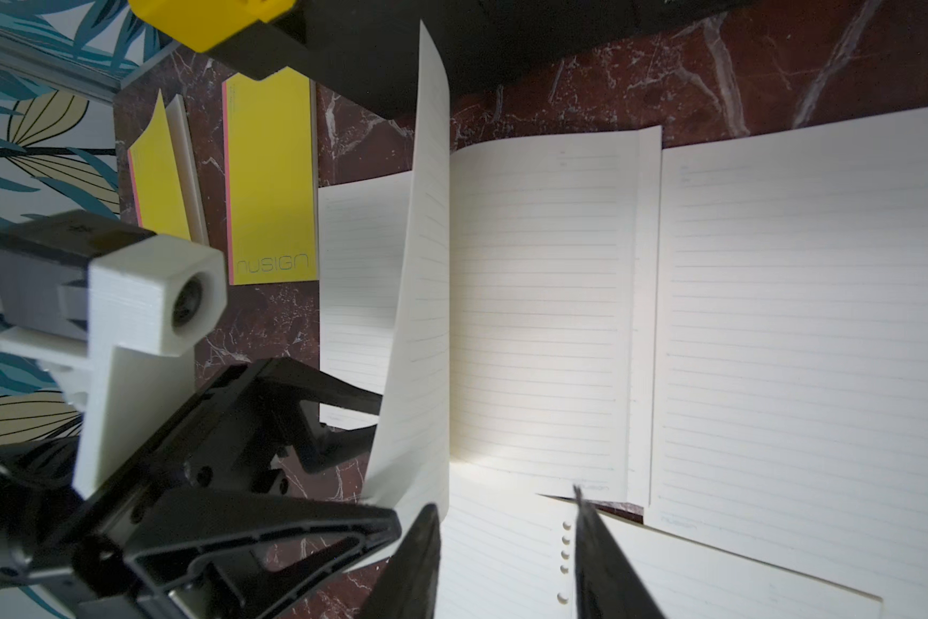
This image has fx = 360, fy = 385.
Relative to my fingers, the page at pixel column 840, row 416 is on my right.
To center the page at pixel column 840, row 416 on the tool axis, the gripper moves 6.5 inches to the right and 1.3 inches down.
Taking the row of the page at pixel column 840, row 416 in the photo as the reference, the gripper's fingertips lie below it.
